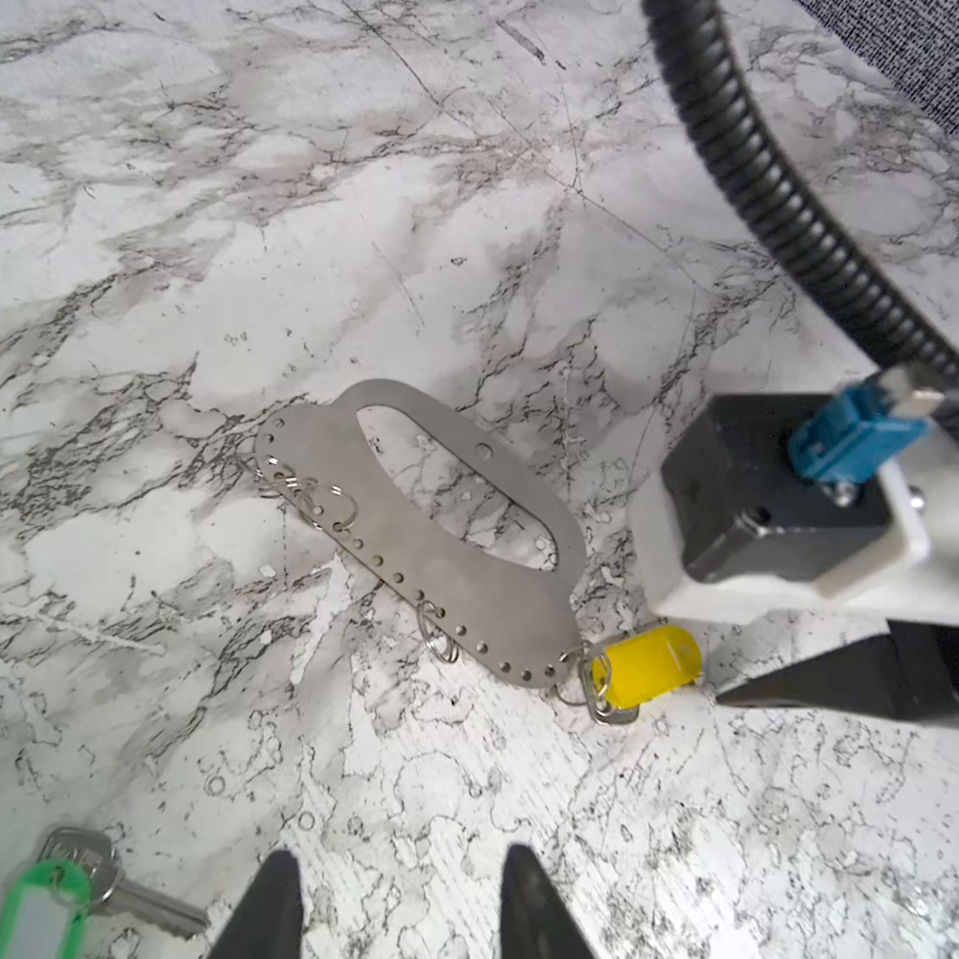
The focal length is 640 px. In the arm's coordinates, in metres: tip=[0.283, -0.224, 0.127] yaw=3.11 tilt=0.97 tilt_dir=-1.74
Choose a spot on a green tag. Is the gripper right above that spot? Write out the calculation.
Green tag: pixel (29, 952)
Where the gripper would land: (313, 887)
Offset right in the image ≈ -0.079 m
Offset up in the image ≈ -0.013 m
Image right, in the arm's axes = (cos(yaw), sin(yaw)) = (cos(3.11), sin(3.11)) = (-1.000, 0.032)
Image up, in the arm's axes = (-sin(yaw), cos(yaw)) = (-0.032, -1.000)
Move = offset right · image right + offset up · image up = -0.079 · (-1.000, 0.032) + (-0.013) · (-0.032, -1.000) = (0.079, 0.010) m
Target = tip + move = (0.283, -0.224) + (0.079, 0.010) = (0.362, -0.214) m
Length of the move = √(0.079² + 0.010²) = 0.080 m
Lined up (within 0.02 m)? 0.080 ≥ 0.02, so no
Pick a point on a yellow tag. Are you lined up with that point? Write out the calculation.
Yellow tag: pixel (643, 663)
Where the gripper would land: (313, 887)
Offset right in the image ≈ 0.121 m
Offset up in the image ≈ 0.069 m
Image right, in the arm's axes = (cos(yaw), sin(yaw)) = (cos(3.11), sin(3.11)) = (-1.000, 0.032)
Image up, in the arm's axes = (-sin(yaw), cos(yaw)) = (-0.032, -1.000)
Move = offset right · image right + offset up · image up = 0.121 · (-1.000, 0.032) + 0.069 · (-0.032, -1.000) = (-0.123, -0.065) m
Target = tip + move = (0.283, -0.224) + (-0.123, -0.065) = (0.160, -0.289) m
Length of the move = √((-0.123)² + (-0.065)²) = 0.139 m
Lined up (within 0.02 m)? 0.139 ≥ 0.02, so no
